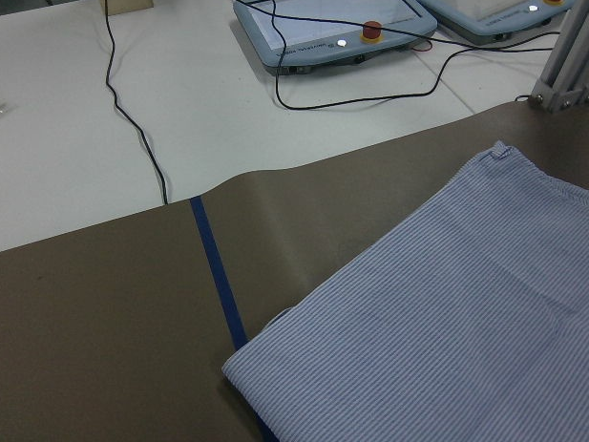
> I'm trying to figure out how much farther back the spot at (x=399, y=32) is than the spot at (x=349, y=364). Any idea? Measure in metres. Tell me briefly.
That's about 0.40 meters.
> From the camera's point of view, which is nearer: the spot at (x=122, y=295) or the spot at (x=112, y=57)? Tell me briefly.
The spot at (x=122, y=295) is closer.
> please estimate depth for the spot at (x=142, y=119)
Measure in metres. Tell me briefly.
Its depth is about 0.64 meters.
